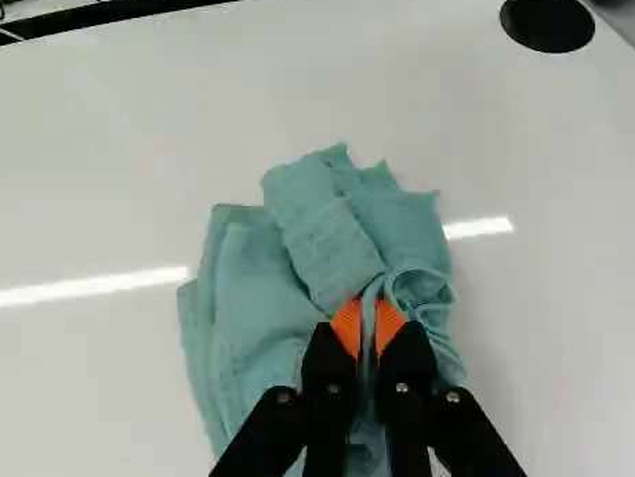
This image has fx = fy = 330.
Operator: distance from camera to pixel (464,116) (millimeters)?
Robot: 268mm
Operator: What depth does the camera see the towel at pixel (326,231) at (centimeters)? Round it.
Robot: 19cm
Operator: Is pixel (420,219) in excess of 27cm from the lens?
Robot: No
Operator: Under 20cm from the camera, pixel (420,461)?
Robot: Yes
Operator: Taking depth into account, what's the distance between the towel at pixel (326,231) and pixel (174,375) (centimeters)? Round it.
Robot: 13cm
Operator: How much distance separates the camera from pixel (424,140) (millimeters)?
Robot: 264mm
